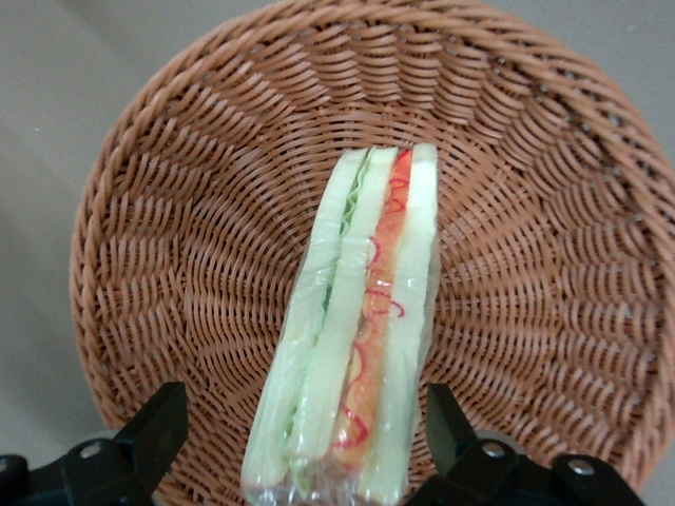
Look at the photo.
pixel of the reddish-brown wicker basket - (x=190, y=265)
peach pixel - Not in view
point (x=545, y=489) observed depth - 3.8 inches
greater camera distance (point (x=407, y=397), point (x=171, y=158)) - Point (x=171, y=158)
